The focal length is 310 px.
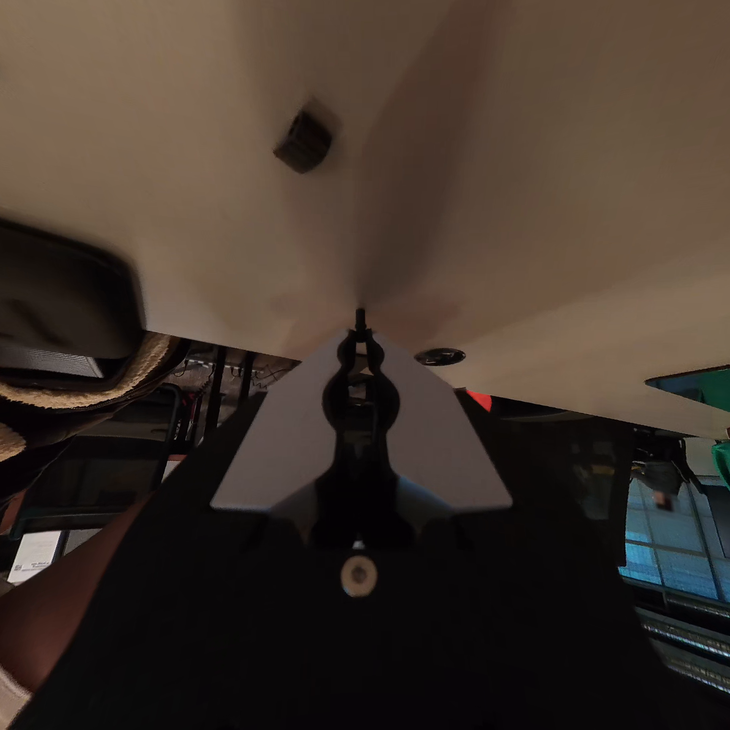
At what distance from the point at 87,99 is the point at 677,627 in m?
6.52

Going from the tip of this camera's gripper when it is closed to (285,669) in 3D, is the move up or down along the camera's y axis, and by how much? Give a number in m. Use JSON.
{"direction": "down", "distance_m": 0.055}

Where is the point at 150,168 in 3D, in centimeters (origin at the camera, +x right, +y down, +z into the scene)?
(-5.9, -5.4, 8.4)

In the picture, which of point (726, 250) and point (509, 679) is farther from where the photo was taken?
point (726, 250)

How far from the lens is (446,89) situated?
0.07 m

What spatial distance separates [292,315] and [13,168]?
0.335 ft

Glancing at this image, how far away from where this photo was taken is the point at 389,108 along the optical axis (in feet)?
0.23

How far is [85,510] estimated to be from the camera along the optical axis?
47.04 inches

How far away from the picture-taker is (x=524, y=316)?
6.34 inches

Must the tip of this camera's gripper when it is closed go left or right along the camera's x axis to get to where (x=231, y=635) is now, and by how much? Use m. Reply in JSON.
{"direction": "left", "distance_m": 0.018}

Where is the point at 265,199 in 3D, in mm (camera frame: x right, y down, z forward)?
(-30, -50, 93)

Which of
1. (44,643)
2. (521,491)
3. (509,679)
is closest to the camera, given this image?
(509,679)

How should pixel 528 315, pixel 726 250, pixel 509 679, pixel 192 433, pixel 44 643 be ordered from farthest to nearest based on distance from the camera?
pixel 192 433 > pixel 44 643 > pixel 528 315 > pixel 726 250 > pixel 509 679

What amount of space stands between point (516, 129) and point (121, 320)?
16.9cm

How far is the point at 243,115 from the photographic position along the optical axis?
0.07 m

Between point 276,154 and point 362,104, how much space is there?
2.4 cm

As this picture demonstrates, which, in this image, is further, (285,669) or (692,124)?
(692,124)

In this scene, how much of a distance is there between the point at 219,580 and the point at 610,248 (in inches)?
5.85

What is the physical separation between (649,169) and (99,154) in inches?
5.74

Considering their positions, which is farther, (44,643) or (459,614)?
(44,643)

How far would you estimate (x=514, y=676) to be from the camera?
4.0 centimetres

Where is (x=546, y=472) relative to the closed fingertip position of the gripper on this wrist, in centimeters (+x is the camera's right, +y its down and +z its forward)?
(4.3, 4.0, -8.2)

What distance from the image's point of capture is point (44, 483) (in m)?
1.15

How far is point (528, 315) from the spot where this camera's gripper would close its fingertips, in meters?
0.09

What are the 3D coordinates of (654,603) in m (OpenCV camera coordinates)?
(4.117, 3.397, 4.361)

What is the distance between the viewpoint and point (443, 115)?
0.07 meters

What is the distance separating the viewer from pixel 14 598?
0.863 feet
